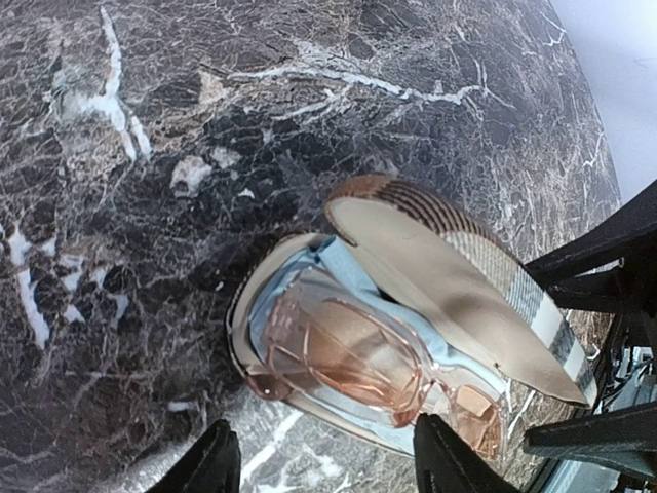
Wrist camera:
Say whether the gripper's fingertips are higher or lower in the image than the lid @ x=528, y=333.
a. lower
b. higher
a
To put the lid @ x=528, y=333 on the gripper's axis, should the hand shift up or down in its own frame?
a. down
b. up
b
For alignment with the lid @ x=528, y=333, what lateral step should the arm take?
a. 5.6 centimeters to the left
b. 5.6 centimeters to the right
b
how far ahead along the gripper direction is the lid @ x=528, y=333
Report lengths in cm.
0.6 centimeters
